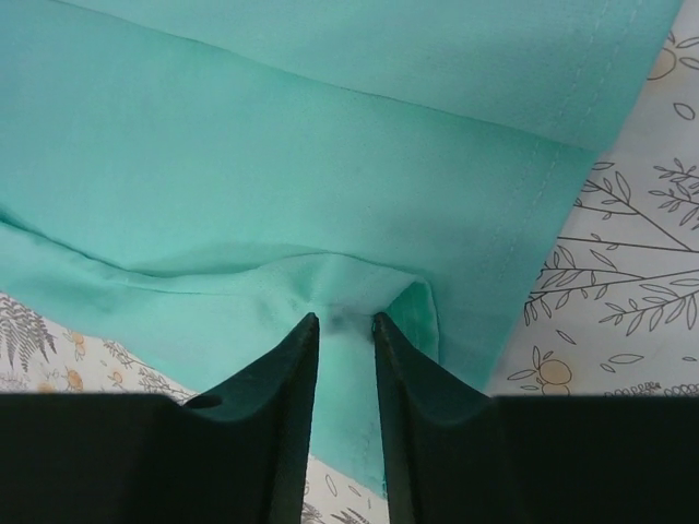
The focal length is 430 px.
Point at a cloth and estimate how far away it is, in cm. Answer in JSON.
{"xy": [200, 195], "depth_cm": 20.1}
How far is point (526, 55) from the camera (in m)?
0.12
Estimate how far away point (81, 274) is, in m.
0.26
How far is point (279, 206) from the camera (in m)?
0.18
